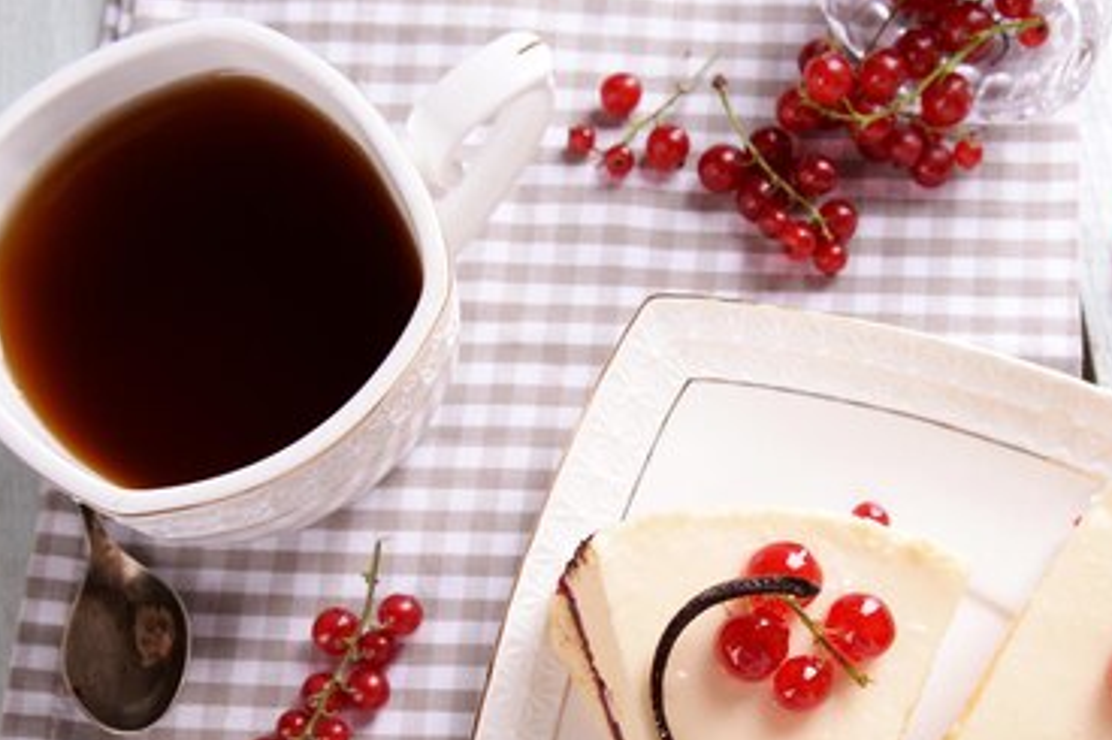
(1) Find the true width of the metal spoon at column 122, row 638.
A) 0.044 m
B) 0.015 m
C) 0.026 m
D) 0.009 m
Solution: C)
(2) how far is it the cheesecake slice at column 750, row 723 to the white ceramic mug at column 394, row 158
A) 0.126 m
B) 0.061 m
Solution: A)
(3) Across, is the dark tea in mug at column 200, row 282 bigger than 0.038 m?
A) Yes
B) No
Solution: A)
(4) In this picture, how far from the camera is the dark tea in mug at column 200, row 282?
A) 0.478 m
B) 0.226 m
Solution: A)
